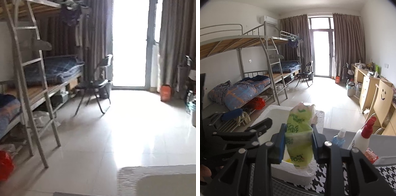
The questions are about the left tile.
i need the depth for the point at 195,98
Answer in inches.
90.4 inches.
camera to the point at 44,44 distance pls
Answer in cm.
177.3 centimetres.
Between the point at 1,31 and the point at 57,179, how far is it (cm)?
233.6 centimetres.
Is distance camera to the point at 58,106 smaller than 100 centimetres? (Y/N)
N.
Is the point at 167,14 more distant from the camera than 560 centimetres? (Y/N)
N.
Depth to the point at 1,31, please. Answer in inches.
108.2 inches.
